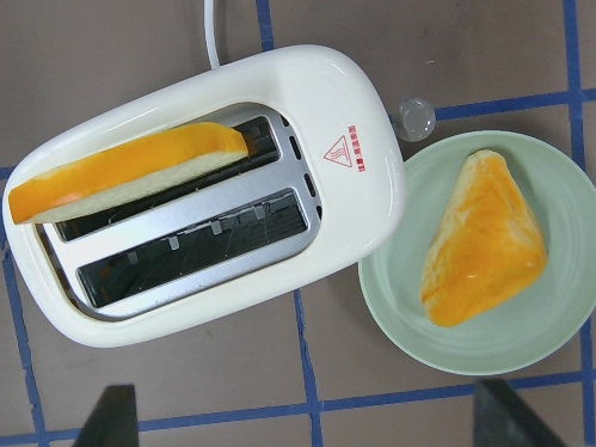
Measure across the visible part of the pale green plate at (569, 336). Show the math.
Real span ≈ 20.0 cm
Edges: (438, 369), (543, 141)
Span in the image = √((543 − 438)² + (369 − 141)²) = 251 px
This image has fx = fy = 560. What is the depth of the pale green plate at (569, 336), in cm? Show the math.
Distance from the camera = focal length × real span ÷ span in the image = 560 × 20.0 ÷ 251 = 44.6 cm
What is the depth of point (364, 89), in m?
0.292
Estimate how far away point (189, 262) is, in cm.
32.0
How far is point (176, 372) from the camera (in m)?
0.487
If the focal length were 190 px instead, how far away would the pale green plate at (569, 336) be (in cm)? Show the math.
Distance from the camera = focal length × real span ÷ span in the image = 190 × 20.0 ÷ 251 = 15.1 cm
